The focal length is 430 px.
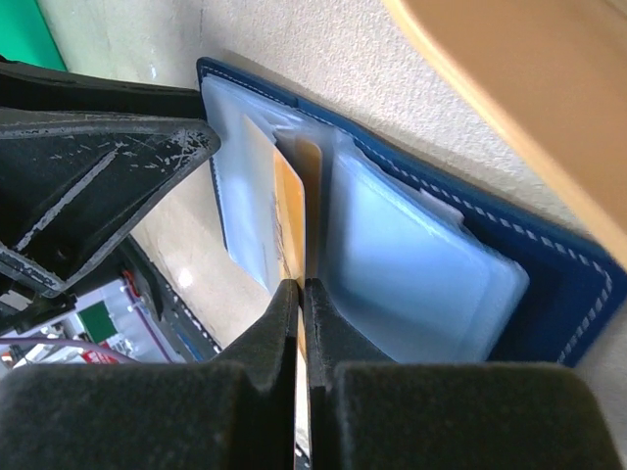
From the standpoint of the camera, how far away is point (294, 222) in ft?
0.450

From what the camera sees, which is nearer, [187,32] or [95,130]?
[95,130]

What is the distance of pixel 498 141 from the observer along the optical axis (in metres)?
0.094

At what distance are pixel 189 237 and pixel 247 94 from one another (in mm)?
168

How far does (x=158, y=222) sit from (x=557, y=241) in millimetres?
314

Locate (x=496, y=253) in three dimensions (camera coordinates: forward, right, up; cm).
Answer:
(9.7, 4.1, -0.4)

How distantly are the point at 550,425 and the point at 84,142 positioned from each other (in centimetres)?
15.4

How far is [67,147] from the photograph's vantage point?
14.2cm

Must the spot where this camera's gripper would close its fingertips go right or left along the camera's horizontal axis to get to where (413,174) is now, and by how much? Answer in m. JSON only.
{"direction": "right", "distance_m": 0.030}

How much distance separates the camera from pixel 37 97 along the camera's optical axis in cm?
16.1

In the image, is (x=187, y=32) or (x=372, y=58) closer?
(x=372, y=58)

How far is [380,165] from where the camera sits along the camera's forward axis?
0.387 ft

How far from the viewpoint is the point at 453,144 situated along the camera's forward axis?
10.3 centimetres

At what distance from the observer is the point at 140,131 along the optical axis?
0.147m

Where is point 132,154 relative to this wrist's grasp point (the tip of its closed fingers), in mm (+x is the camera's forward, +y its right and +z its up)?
(2, -61, 47)

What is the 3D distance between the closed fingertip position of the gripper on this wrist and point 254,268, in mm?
58

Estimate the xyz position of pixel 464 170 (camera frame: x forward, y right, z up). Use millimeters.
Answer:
(103, 36, 15)

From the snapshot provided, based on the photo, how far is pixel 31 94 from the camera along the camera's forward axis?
15.9 cm

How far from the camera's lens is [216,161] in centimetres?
18.4

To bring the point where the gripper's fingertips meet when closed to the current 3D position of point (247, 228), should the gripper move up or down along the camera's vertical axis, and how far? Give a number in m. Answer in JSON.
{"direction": "up", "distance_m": 0.020}

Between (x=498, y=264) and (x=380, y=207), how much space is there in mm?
34

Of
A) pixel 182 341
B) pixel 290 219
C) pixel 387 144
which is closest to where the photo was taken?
pixel 387 144

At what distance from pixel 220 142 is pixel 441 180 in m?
0.092

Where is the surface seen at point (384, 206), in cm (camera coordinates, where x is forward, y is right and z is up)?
(11.5, 1.9, 0.8)

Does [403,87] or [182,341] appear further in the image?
[182,341]

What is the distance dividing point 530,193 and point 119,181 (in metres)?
0.134

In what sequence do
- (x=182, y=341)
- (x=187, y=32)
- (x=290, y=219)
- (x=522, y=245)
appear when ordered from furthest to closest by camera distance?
1. (x=182, y=341)
2. (x=187, y=32)
3. (x=290, y=219)
4. (x=522, y=245)
